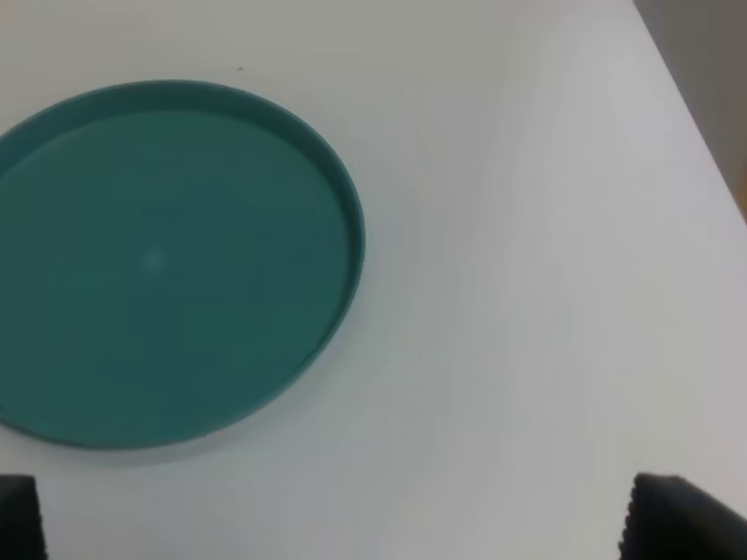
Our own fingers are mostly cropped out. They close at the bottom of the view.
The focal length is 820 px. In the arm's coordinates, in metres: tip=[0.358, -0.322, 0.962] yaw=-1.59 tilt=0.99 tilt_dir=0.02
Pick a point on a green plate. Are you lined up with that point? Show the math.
Green plate: at (144, 260)
Where the gripper would land if lowered straight down: below the picture
Gap right in the picture ≈ -0.107 m
Gap up in the picture ≈ 0.234 m
Picture right, in the arm's axes = (cos(yaw), sin(yaw)) = (cos(-1.59), sin(-1.59)) = (-0.019, -1.000)
Picture up, in the arm's axes = (-sin(yaw), cos(yaw)) = (1.000, -0.019)
Move = gap right × picture right + gap up × picture up = -0.107 × (-0.019, -1.000) + 0.234 × (1.000, -0.019) = (0.236, 0.103) m
Target = tip + move = (0.358, -0.322) + (0.236, 0.103) = (0.594, -0.219) m
Length of the move = √(0.236² + 0.103²) = 0.257 m
Lined up (within 0.02 m)? 0.257 ≥ 0.02, so no
